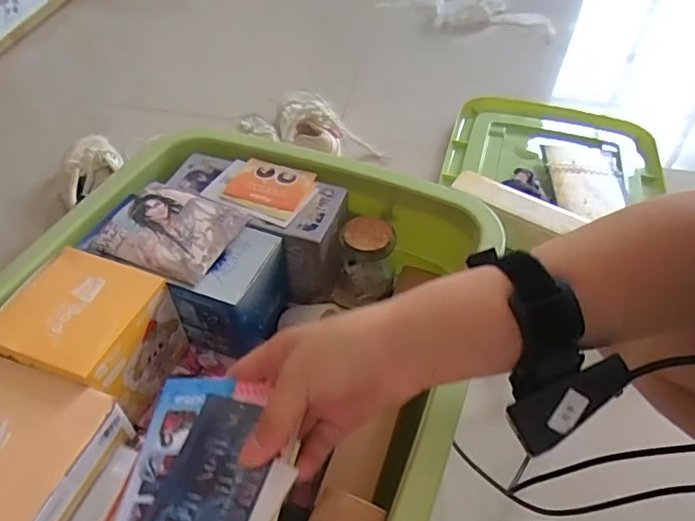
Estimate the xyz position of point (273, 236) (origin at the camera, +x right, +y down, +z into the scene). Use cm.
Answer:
(-6.0, -2.0, 44.1)

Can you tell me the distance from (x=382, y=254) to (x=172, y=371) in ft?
0.654

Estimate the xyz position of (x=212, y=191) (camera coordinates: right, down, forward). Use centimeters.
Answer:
(-11.8, -6.1, 47.6)

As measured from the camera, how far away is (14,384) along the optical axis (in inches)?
14.11

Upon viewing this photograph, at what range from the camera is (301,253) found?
0.459 metres

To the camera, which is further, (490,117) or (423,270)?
(490,117)

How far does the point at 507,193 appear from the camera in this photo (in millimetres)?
753

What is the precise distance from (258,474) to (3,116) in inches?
44.22

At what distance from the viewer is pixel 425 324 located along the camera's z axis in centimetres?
28.9

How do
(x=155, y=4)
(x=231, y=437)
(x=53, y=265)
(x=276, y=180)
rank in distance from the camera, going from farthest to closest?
(x=155, y=4), (x=276, y=180), (x=53, y=265), (x=231, y=437)

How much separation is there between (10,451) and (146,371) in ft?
0.338

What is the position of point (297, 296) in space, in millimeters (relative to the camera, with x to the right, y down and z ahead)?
(-47, 34, 506)

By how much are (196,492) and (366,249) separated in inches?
9.21

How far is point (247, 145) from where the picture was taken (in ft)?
1.664

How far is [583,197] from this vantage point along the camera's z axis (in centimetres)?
81.8

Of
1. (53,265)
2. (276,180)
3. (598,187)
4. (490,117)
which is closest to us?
(53,265)

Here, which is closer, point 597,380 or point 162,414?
point 597,380

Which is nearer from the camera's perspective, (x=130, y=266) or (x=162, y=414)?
(x=162, y=414)

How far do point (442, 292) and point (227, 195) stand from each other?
0.244m

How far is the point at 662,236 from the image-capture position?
1.002 feet

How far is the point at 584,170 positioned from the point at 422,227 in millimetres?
501

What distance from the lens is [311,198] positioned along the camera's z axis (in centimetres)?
47.1

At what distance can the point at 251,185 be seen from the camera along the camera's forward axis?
479mm
